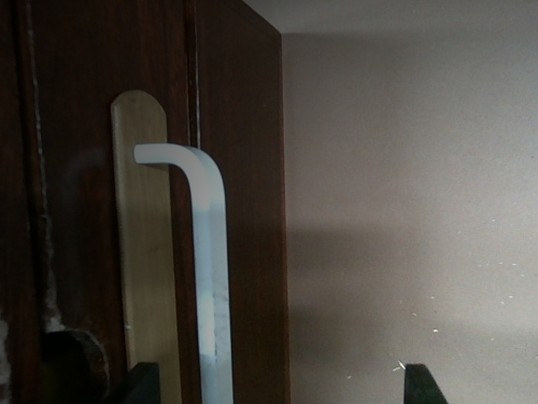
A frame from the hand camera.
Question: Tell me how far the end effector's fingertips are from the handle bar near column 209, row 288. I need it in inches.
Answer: 1.9 inches.

